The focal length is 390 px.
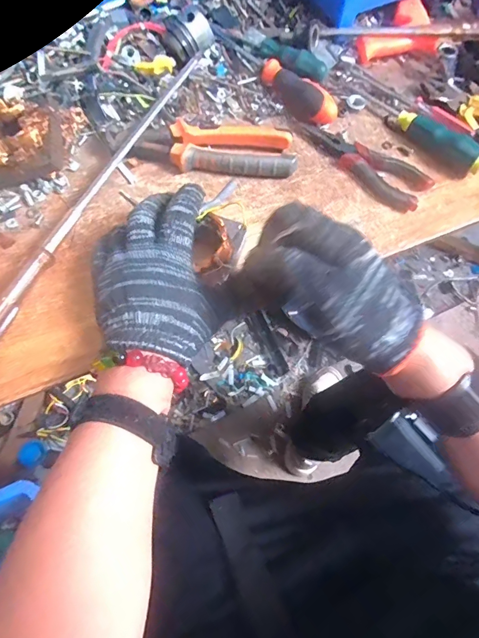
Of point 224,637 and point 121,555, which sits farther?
point 224,637

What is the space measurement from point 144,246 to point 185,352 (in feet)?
0.294

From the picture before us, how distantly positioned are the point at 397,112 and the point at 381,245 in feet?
0.587

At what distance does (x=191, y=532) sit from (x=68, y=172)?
400 millimetres

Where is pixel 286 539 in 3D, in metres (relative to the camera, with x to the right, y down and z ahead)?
(0.048, 0.225, 0.395)

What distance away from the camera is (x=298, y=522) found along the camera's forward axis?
15.78 inches

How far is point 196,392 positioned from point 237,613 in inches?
28.05

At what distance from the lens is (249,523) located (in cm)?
42.0

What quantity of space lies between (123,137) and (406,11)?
1.359 feet

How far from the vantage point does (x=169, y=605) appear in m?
0.359

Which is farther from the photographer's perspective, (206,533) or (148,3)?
(148,3)

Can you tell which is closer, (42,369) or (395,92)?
(42,369)

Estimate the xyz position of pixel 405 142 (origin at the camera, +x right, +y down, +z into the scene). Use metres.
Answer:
(0.192, -0.205, 0.449)

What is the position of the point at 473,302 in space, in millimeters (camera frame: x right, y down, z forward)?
(721, -50, 1193)

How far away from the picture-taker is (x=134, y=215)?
0.314 meters

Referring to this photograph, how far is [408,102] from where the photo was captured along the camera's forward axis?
459 mm

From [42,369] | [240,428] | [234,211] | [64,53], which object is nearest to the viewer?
[42,369]

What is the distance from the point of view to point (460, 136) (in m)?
0.425

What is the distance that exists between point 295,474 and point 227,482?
1.714ft

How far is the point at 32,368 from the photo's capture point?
32.6cm

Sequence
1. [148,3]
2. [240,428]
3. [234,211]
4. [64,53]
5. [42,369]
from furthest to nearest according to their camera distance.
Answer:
[240,428] > [148,3] > [64,53] > [234,211] > [42,369]

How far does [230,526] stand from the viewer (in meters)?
0.417

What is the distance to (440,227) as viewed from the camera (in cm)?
41.4
